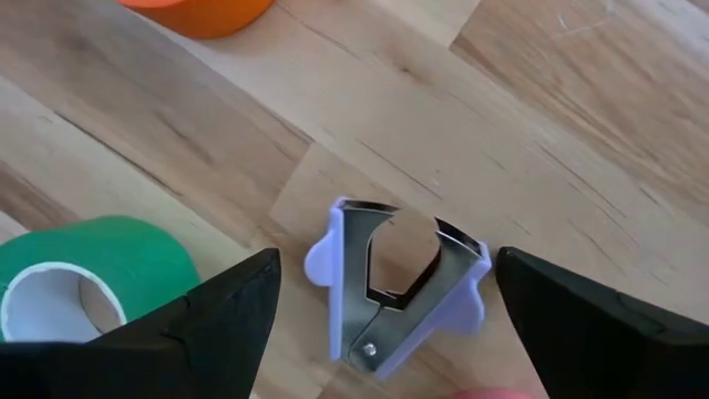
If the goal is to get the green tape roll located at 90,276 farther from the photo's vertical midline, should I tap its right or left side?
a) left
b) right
b
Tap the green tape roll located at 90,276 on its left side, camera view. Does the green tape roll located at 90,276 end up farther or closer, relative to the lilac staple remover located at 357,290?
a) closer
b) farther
a
